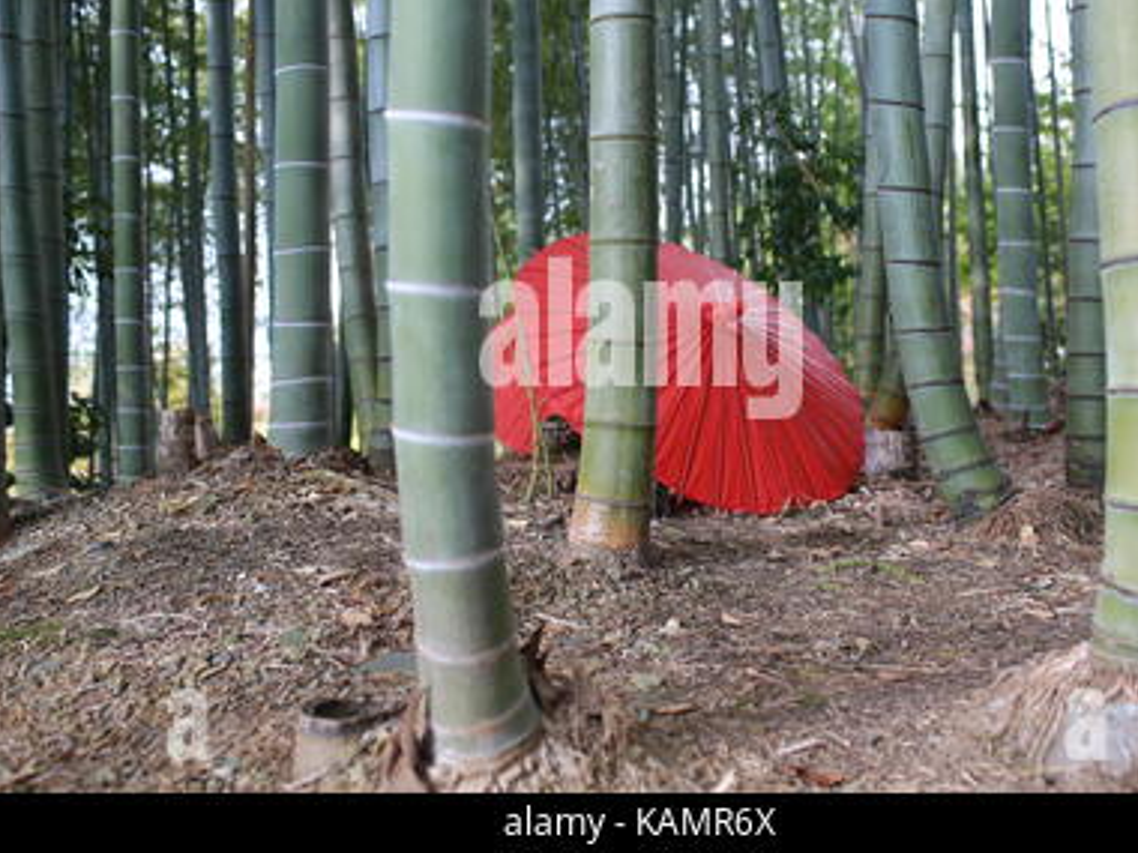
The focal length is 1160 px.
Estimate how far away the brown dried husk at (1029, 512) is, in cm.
301.0
